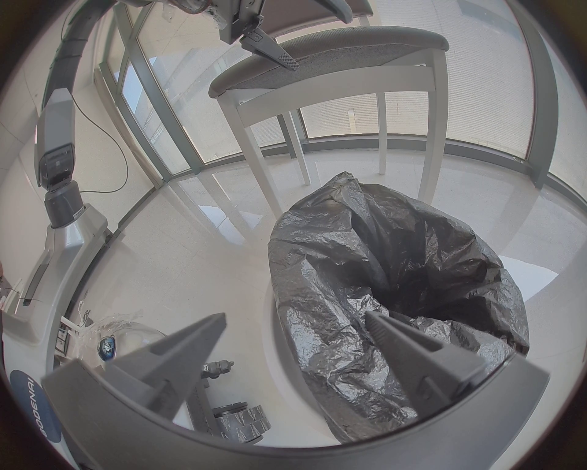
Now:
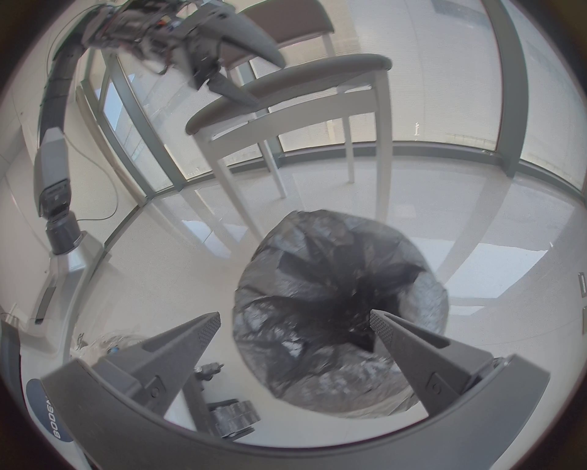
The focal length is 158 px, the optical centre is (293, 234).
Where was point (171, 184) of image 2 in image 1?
[188, 168]
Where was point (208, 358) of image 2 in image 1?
[215, 356]
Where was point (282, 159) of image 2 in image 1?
[306, 145]
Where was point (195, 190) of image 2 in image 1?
[213, 174]
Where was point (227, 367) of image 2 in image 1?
[235, 364]
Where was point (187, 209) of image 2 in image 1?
[203, 194]
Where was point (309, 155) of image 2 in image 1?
[335, 143]
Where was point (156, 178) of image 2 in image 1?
[173, 161]
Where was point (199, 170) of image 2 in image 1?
[217, 156]
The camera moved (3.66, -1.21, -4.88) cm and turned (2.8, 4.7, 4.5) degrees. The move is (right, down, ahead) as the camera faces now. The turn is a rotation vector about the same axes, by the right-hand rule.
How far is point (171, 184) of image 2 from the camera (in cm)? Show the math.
In image 1: (188, 168)
Lens distortion: too large to triangulate
Depth ≈ 182.3 cm
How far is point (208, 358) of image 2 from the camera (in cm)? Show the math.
In image 1: (215, 356)
Lens distortion: too large to triangulate
Depth ≈ 35.4 cm
